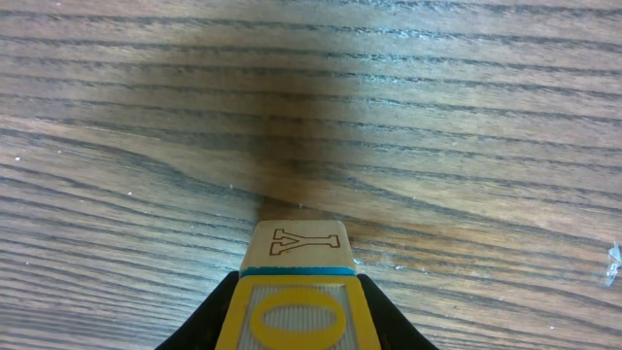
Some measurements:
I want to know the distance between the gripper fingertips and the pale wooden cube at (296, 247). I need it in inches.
0.6
